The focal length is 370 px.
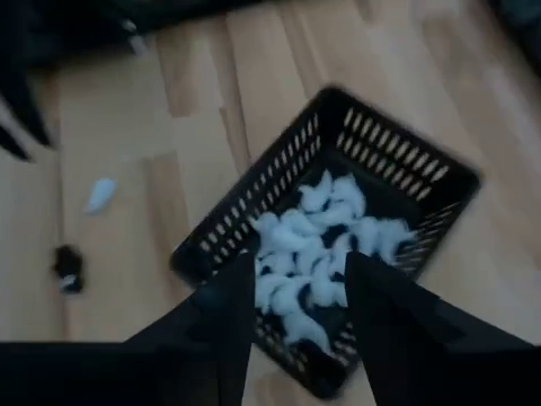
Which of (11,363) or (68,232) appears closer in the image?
(11,363)

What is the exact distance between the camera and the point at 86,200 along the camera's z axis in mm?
280

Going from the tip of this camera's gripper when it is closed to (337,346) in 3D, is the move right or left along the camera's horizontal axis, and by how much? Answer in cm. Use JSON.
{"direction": "right", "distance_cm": 3.0}

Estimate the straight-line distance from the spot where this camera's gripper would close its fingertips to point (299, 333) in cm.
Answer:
13.1

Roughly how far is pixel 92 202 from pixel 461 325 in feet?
0.890

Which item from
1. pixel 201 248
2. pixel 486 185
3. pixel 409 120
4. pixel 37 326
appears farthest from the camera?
pixel 409 120

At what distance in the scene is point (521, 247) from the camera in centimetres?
24.9

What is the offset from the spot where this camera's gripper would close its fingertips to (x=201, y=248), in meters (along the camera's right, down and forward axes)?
(-0.050, 0.008, 0.107)

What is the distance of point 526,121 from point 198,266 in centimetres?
27.0

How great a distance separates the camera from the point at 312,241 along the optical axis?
0.244 meters

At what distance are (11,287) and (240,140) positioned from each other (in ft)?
0.650

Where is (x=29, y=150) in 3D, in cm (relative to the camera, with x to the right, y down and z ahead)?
(-20.0, -4.3, 30.0)

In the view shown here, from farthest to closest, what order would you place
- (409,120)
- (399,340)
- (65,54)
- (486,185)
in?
(65,54), (409,120), (486,185), (399,340)

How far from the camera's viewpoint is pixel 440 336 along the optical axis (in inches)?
2.38

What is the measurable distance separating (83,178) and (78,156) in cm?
2.2

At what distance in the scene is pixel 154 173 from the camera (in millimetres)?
285

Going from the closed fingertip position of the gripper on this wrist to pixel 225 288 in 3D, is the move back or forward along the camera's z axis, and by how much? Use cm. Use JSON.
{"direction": "back", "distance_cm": 2.9}

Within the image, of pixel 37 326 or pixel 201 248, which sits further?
pixel 37 326

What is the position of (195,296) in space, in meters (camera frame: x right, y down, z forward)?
(-0.016, 0.019, 0.076)

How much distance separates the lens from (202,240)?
0.707 ft

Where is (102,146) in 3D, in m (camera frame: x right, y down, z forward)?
(-0.138, -0.046, 0.297)

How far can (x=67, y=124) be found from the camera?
0.307 m

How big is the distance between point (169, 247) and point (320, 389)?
142mm

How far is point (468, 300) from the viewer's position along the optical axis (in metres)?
0.238

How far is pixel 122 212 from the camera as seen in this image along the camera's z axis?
0.275 meters

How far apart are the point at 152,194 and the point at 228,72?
0.409 feet

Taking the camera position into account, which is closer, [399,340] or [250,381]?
[399,340]
